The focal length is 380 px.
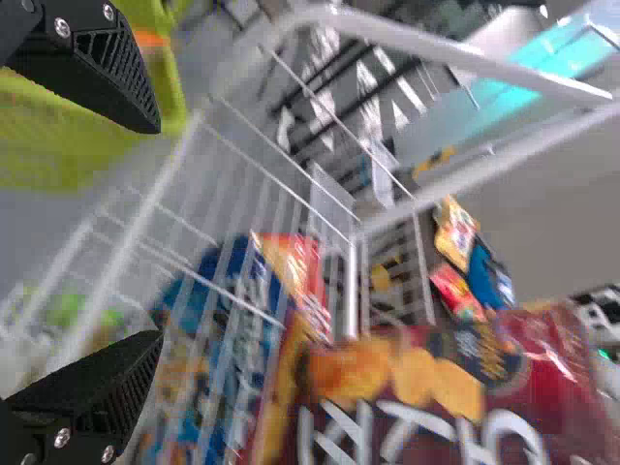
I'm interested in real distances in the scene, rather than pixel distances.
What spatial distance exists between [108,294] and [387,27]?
11.66 inches

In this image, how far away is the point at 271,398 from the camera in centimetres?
29.8

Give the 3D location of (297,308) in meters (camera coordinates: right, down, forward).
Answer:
(-0.017, 0.080, 0.390)

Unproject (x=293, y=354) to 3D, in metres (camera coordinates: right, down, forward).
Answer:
(-0.017, 0.102, 0.312)

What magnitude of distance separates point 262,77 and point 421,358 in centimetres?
245.7

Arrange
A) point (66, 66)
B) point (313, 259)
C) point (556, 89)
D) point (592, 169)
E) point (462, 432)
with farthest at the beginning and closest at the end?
point (592, 169)
point (313, 259)
point (556, 89)
point (462, 432)
point (66, 66)

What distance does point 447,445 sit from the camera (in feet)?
0.768

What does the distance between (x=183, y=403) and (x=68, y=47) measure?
1.116ft

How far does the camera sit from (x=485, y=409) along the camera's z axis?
24.3 cm

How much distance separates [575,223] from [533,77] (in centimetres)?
157.7

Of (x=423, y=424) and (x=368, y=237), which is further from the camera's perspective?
(x=368, y=237)

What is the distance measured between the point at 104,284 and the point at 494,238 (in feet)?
5.793

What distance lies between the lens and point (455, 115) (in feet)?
7.369

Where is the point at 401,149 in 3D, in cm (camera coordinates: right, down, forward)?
(57.5, -53.3, 252.2)

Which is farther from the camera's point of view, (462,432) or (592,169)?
(592,169)

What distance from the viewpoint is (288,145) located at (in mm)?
2348

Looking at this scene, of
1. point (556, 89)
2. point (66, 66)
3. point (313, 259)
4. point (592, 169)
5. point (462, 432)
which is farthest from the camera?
point (592, 169)

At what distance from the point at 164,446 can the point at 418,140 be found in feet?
7.764

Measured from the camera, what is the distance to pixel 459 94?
2323mm

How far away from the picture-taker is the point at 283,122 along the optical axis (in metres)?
2.421

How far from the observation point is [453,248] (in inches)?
52.81

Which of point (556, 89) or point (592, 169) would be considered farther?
point (592, 169)

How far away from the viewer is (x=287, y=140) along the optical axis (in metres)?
2.374
